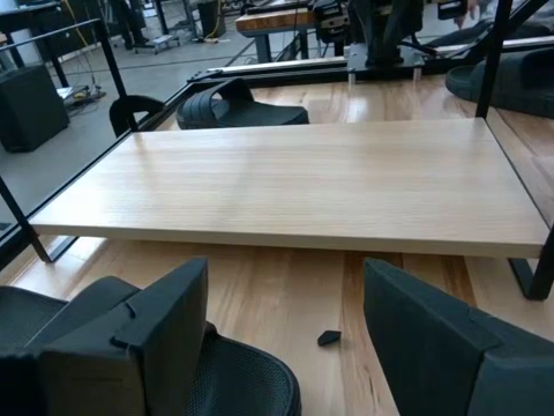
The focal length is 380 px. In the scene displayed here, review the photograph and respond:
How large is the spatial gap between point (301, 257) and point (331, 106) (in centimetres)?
34.8

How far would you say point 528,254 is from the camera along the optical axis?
0.236m

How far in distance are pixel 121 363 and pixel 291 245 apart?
0.734ft

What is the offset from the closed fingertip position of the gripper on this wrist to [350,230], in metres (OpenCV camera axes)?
(0.047, -0.004, 0.155)

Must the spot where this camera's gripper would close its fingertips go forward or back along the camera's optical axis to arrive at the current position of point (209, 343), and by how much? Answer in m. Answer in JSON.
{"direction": "forward", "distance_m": 0.114}

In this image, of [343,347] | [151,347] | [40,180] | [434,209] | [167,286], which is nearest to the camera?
[151,347]

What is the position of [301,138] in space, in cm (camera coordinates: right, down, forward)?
(2.6, -7.5, 40.8)

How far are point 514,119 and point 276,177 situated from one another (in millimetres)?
334

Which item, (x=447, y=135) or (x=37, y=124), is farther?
(x=37, y=124)

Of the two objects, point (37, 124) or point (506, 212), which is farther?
point (37, 124)

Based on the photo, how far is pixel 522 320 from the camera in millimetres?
242

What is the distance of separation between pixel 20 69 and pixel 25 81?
0.494 feet

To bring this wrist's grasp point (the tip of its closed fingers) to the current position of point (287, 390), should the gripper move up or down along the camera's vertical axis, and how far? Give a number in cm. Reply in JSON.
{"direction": "down", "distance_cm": 7.6}

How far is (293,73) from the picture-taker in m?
0.720

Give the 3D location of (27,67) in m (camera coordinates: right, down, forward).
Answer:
(-2.161, -1.214, 3.105)

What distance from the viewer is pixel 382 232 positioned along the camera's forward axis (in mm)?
259

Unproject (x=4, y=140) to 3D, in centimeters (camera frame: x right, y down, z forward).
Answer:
(-235.8, -58.4, 308.7)

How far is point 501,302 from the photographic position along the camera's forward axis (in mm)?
255

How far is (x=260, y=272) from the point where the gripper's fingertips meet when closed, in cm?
20.0

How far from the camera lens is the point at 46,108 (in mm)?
3206

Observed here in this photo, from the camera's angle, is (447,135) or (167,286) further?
(447,135)

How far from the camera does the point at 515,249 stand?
23.6cm

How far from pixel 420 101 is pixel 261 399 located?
1.654 feet

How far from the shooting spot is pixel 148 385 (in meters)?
0.062

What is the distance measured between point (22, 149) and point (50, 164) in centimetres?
52.6

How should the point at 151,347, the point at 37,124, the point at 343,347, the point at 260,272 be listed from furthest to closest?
the point at 37,124 > the point at 260,272 > the point at 343,347 > the point at 151,347

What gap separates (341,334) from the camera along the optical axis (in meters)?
0.249
